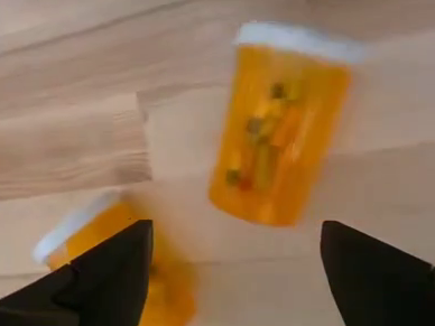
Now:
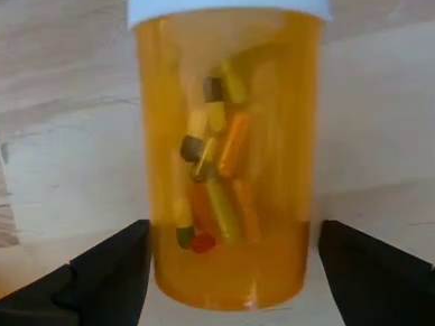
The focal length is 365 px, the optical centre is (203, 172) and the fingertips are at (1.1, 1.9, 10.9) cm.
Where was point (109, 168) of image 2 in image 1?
[215, 129]
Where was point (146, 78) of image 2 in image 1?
[237, 79]
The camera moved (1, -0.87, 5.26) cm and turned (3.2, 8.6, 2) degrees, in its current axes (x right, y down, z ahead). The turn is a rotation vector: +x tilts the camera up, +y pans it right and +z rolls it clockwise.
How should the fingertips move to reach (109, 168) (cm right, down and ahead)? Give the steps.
Same point in image 1: (215, 129)
Lens distortion: small
With the camera's turn undone = (215, 129) rotated by (-3.2, -8.6, -2) degrees = (159, 150)
Shift in x = 159 - 109 = 50 px
Pixels from centre = 159 - 203 = -44 px
Depth = (focal length * move right - pixels from centre * move ahead) / shift = (365 * 1 - (-44) * 5.26) / 50 = (365 - (-231.44)) / 50 = 596.44 / 50 = 11.9 cm
Right of the camera = (x - centre x) * depth / focal length = (109 - 203) * 11.9 / 365 = -3.1 cm
Down from the camera = (y - centre y) * depth / focal length = (168 - 172) * 11.9 / 365 = -0.1 cm
From the fingertips = (right, down, depth) - fingertips = (-3.1, -0.1, 11.9) - (1.1, 1.9, 10.9) = (-4.2, -2.0, 1.0) cm
Between the fingers? no
